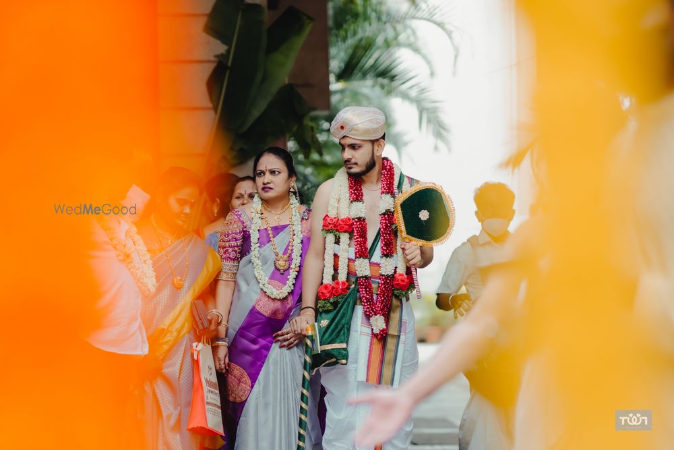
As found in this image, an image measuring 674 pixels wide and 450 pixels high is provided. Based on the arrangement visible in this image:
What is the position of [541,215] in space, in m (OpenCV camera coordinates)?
(0.35, -0.02, 1.38)

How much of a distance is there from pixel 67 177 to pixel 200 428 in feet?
4.32

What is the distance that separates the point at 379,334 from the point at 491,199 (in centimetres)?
106

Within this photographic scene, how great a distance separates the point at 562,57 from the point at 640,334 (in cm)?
58

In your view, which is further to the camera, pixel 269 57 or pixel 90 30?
pixel 269 57

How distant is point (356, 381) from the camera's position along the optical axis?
3.89 m

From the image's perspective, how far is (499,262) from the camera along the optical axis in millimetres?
1515

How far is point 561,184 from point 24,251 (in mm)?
2610

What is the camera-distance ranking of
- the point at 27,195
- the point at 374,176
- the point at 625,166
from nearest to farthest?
the point at 625,166
the point at 27,195
the point at 374,176

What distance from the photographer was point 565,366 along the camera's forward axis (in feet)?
4.51

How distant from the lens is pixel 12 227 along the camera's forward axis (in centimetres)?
336

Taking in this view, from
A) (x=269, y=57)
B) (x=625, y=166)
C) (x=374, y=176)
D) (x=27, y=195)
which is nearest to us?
(x=625, y=166)

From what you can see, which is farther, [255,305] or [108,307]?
[255,305]

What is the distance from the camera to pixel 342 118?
3955mm

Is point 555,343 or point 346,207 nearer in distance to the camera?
point 555,343

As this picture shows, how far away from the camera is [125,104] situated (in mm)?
4387

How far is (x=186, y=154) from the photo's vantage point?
5562 millimetres

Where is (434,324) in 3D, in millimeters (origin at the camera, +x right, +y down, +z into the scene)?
(2146, 2183, 17594)

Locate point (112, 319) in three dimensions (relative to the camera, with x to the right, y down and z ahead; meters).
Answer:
(-0.99, 0.42, 3.53)

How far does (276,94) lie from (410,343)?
107 inches

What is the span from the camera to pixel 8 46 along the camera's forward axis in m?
3.53

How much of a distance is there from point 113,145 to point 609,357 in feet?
10.2

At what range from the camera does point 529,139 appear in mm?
1799
